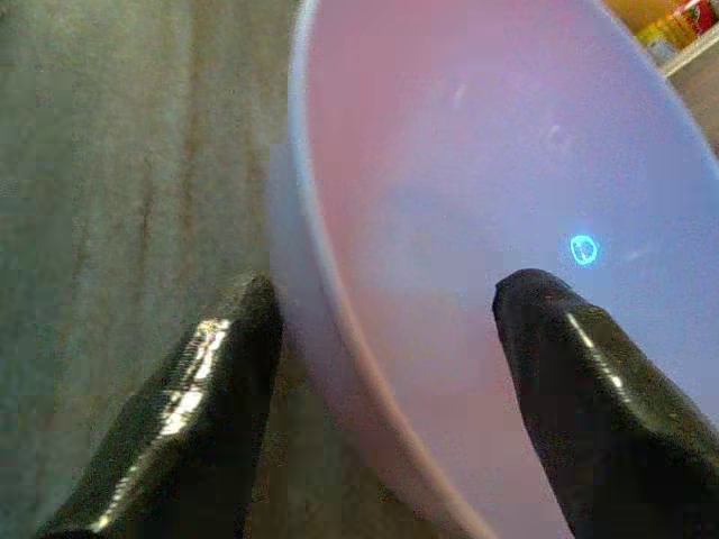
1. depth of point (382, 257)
The estimated depth of point (382, 257) from the camera is 133 mm.
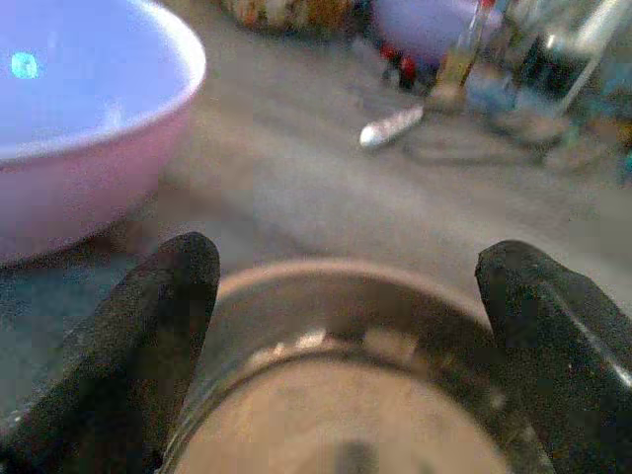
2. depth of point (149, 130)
The estimated depth of point (149, 130) from the camera is 101 mm.
